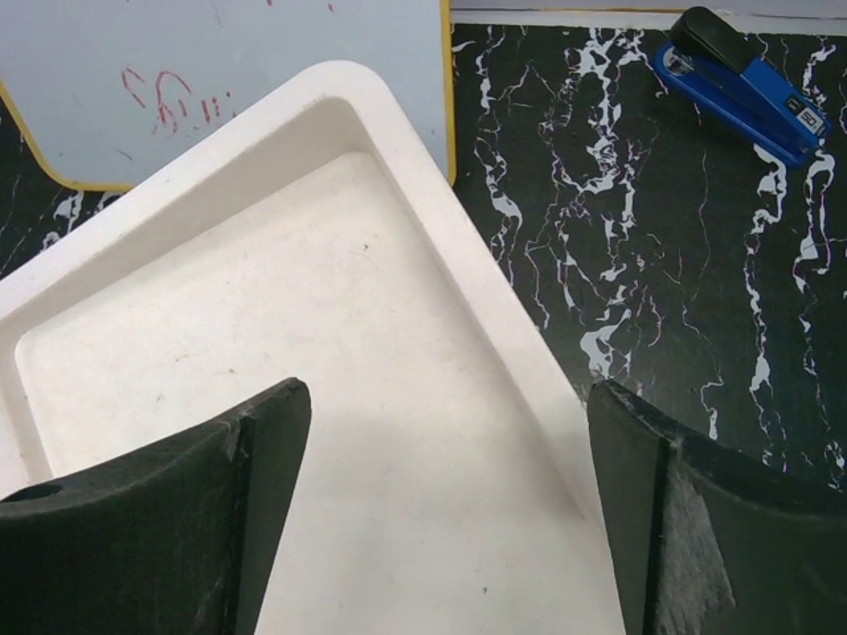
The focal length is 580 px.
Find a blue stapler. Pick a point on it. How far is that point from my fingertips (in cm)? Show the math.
Where the fingertips would meet: at (444, 391), depth ≈ 14.9 cm
Blue stapler: at (706, 62), depth ≈ 45.5 cm
Forward = object depth - fingertip depth = 45.5 - 14.9 = 30.6 cm
Right of the fingertips ≈ 19.3 cm
Down from the fingertips ≈ -22.6 cm
Total distance = √(forward² + right² + down²) = √(30.6² + 19.3² + (-22.6)²) = 42.7 cm
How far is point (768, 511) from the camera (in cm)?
6.0
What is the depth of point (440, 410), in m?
0.207
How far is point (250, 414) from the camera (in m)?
0.113
